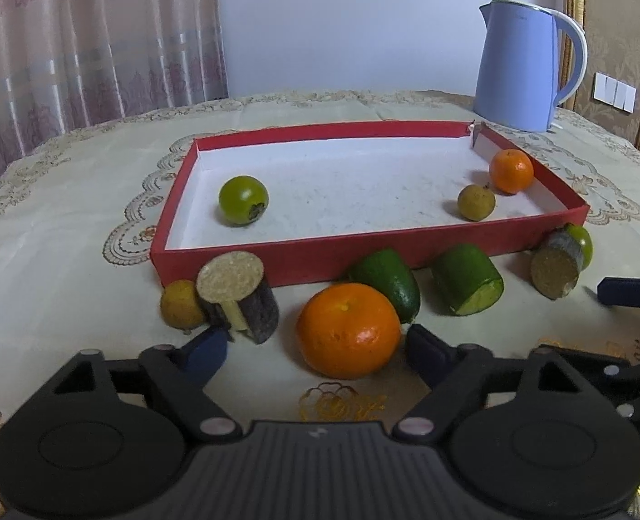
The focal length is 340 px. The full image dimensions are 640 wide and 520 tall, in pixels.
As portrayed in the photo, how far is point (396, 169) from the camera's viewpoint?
315mm

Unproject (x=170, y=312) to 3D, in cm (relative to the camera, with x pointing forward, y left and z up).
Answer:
(16.3, 7.7, -2.8)

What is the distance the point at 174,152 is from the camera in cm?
38.2

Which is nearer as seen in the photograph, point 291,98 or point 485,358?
point 485,358

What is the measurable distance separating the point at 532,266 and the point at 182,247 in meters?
0.236

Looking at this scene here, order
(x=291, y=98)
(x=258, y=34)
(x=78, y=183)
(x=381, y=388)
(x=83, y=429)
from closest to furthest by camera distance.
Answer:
1. (x=83, y=429)
2. (x=381, y=388)
3. (x=78, y=183)
4. (x=291, y=98)
5. (x=258, y=34)

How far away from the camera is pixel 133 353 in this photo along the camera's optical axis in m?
0.156

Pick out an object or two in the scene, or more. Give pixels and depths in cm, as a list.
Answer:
- red tray (282,257): 18.0 cm
- cream embroidered tablecloth (54,214): 27.5 cm
- small yellow fruit (180,303): 16.2 cm

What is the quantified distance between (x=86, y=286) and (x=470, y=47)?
1237 millimetres

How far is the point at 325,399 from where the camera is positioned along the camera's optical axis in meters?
0.139

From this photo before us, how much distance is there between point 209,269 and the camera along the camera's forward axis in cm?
16.2

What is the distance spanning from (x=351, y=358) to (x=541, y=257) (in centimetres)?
14.0

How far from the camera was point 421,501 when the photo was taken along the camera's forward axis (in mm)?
41

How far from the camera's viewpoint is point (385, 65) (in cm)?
103.3

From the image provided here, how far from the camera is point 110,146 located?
0.425 meters

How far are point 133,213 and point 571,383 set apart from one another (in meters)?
0.317

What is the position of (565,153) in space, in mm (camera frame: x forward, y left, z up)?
(403, -380, 161)

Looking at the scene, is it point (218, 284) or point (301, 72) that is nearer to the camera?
point (218, 284)
